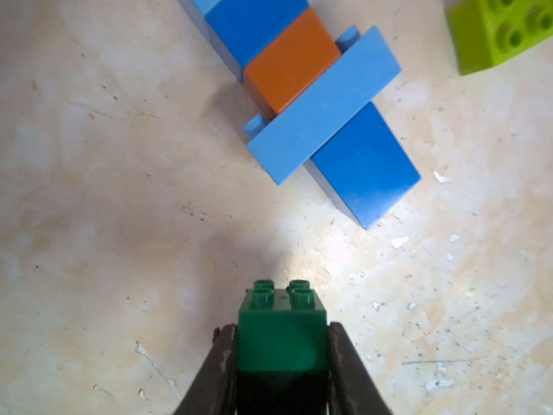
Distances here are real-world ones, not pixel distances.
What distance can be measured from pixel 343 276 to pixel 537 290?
0.139 m

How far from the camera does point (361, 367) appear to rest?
0.074 m

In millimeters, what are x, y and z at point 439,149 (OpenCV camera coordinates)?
(89, -30, 138)

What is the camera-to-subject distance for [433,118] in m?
0.133

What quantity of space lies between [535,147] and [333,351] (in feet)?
0.545

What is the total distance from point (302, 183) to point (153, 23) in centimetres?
9.4

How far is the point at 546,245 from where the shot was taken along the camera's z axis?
16.3 cm

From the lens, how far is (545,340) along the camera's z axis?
0.181 metres

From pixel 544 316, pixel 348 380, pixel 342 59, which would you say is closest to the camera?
pixel 348 380

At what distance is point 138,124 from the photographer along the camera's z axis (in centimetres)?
11.4

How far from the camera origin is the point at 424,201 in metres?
0.143

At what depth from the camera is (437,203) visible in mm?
145

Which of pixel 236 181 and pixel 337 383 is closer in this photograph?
pixel 337 383

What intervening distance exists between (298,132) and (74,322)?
0.456ft

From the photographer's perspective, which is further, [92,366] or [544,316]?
[544,316]

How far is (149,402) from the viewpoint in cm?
14.5

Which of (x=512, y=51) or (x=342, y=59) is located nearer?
(x=342, y=59)

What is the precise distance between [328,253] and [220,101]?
0.092 metres

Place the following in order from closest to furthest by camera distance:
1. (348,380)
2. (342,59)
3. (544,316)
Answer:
(348,380) < (342,59) < (544,316)

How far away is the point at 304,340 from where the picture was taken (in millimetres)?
88

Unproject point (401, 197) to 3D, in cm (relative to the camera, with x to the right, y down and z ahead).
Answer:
(5.2, -0.4, 10.5)

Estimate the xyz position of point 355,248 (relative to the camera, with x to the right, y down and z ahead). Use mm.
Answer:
(44, 21, 143)
